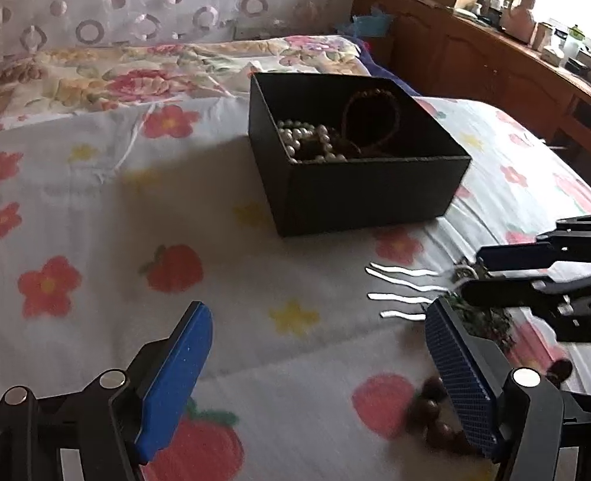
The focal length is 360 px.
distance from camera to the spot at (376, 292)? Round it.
21 centimetres
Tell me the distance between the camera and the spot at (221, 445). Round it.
14 centimetres
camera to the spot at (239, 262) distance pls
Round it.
21 centimetres
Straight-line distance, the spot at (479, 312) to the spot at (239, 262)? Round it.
15 centimetres
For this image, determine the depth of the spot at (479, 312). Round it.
19 centimetres
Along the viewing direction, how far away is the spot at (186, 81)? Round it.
94 centimetres
